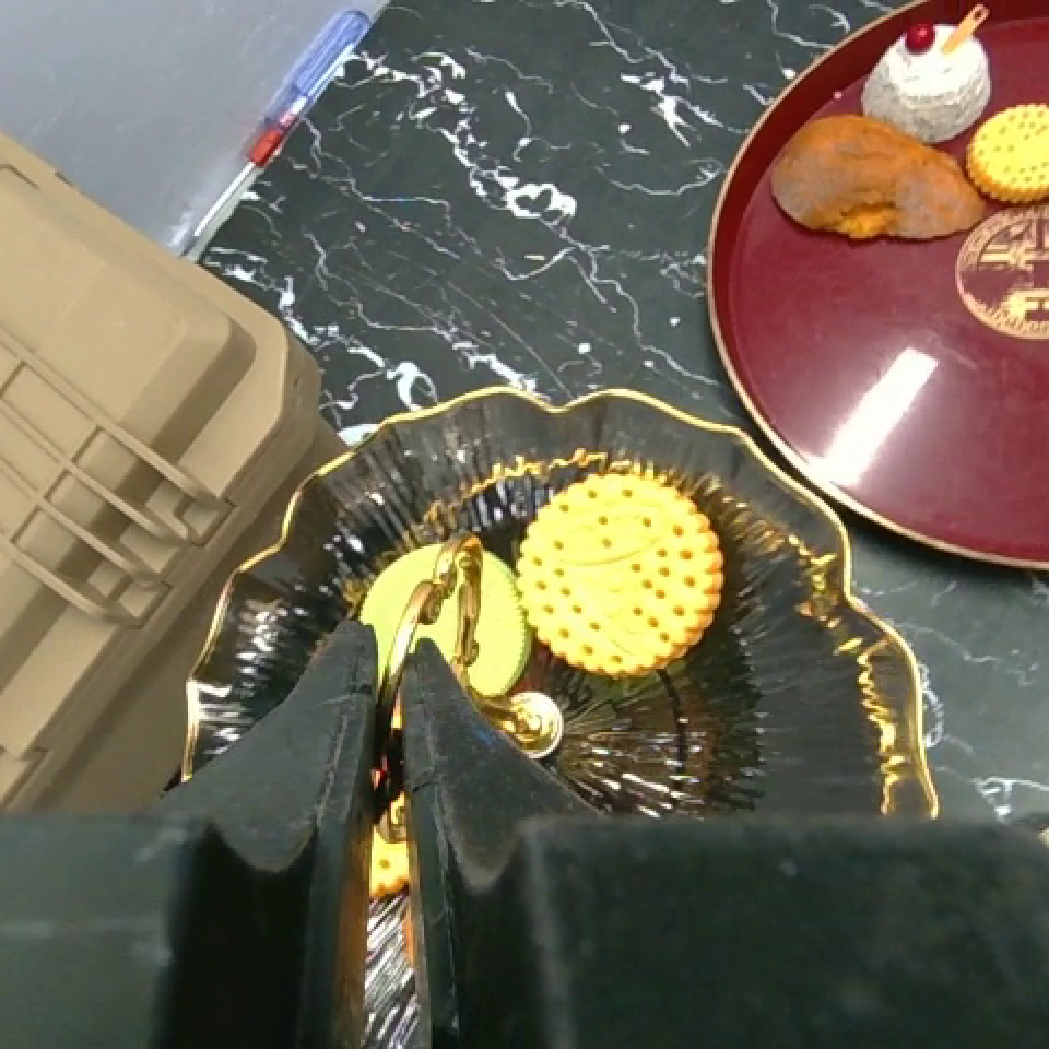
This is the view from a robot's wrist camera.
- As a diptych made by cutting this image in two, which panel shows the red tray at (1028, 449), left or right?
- right
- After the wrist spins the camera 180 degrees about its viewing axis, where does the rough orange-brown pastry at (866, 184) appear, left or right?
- left
